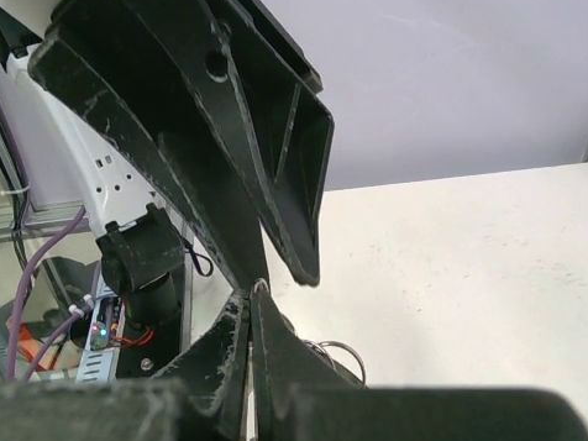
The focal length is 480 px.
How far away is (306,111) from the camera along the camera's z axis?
202mm

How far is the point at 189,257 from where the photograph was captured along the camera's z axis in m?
0.662

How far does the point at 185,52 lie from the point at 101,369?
45.4cm

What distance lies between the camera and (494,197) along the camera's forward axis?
0.775 m

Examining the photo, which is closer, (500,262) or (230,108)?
(230,108)

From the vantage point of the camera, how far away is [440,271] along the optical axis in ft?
2.076

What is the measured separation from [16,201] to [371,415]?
86.5cm

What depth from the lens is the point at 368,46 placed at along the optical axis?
2.458 feet

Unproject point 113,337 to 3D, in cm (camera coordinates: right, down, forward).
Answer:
(-21.6, 14.0, 55.1)

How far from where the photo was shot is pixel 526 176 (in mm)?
821

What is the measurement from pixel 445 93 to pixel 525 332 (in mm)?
424

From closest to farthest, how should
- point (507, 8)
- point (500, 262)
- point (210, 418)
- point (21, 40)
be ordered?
1. point (210, 418)
2. point (21, 40)
3. point (500, 262)
4. point (507, 8)

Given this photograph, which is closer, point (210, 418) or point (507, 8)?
point (210, 418)

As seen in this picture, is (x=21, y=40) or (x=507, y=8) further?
(x=507, y=8)

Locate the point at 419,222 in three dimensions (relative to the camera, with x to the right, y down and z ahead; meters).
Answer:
(0.183, 0.004, 0.722)

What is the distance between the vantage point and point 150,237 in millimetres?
490

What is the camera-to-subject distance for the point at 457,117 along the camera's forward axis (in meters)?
0.837

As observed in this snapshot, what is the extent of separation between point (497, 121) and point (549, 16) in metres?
0.168

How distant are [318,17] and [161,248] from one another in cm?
42.8

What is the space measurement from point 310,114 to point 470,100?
0.698 m

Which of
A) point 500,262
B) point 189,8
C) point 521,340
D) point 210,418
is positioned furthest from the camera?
point 500,262

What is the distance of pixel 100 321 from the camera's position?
57.5 cm

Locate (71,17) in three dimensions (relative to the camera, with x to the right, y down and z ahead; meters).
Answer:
(-0.074, -0.068, 0.157)
